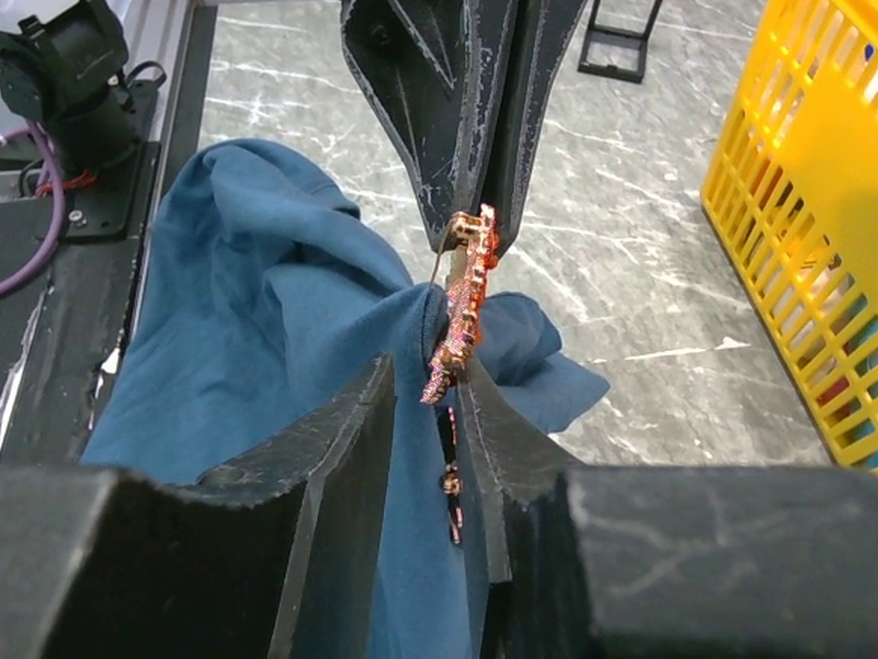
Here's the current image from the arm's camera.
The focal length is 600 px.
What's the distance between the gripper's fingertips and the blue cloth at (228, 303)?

Around 306 millimetres

